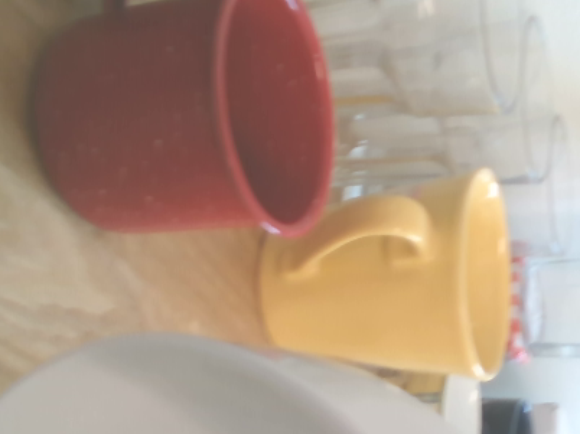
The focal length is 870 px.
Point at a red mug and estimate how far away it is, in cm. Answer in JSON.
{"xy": [186, 113], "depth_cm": 27.1}
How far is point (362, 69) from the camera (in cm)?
38.7
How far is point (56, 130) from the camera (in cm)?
29.9
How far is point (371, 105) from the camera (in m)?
0.410
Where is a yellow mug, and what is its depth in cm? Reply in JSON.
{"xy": [391, 281], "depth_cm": 40.4}
